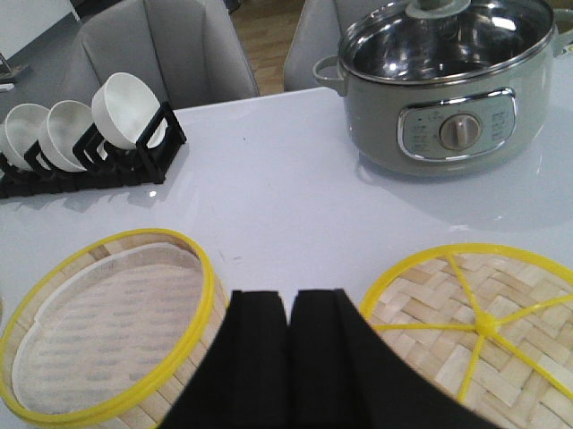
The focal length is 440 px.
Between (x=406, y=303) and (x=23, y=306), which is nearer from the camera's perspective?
(x=406, y=303)

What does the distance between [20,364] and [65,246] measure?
0.232 metres

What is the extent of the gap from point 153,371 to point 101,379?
86 millimetres

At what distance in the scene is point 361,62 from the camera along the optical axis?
569mm

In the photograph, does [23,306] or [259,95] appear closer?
[23,306]

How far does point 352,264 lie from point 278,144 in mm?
276

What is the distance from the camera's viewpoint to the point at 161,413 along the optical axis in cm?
38.2

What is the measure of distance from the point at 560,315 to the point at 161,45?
2.953 ft

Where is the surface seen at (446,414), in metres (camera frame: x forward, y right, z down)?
(0.067, 0.024, 0.032)

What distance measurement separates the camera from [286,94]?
79.9cm

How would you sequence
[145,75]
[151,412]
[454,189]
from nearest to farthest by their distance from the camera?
[151,412], [454,189], [145,75]

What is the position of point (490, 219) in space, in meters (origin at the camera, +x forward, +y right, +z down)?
(0.482, 0.224, 0.016)

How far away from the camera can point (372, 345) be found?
0.290ft

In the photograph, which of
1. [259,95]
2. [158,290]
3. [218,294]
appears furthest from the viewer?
[259,95]

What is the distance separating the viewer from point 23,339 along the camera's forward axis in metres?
0.454

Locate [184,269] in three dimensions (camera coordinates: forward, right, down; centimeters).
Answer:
(49.4, -11.0, 7.3)

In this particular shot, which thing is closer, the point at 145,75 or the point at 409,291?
the point at 409,291

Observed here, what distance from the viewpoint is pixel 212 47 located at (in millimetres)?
886

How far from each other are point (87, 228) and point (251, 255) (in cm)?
28.2

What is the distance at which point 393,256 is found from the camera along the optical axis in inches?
18.79

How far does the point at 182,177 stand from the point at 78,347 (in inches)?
12.24

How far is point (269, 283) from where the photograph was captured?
491 millimetres

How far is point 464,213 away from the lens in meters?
0.498
